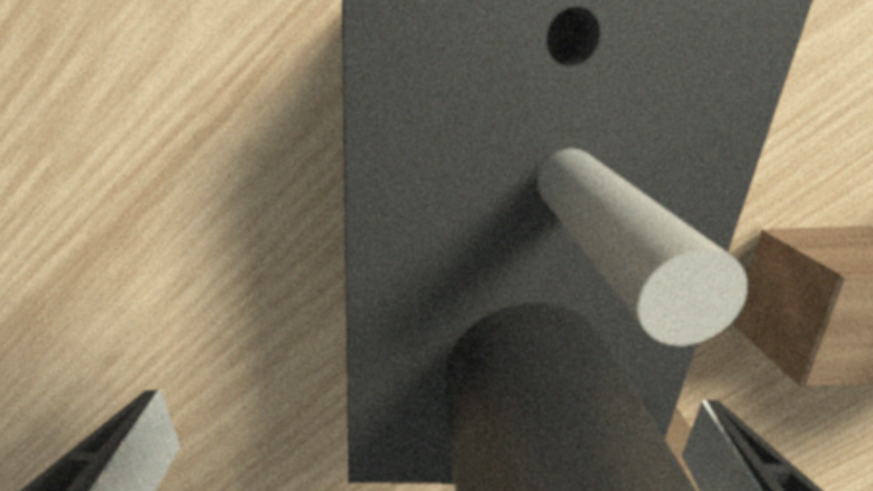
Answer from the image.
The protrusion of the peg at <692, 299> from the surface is 4.5 cm.
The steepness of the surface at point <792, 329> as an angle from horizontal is 90 degrees.
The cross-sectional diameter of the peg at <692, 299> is 1.0 cm.
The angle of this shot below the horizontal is 68 degrees.
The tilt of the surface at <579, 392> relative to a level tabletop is 90 degrees.
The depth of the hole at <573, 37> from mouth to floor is 0.9 cm.
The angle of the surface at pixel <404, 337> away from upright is 90 degrees.
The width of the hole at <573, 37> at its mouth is 0.8 cm.
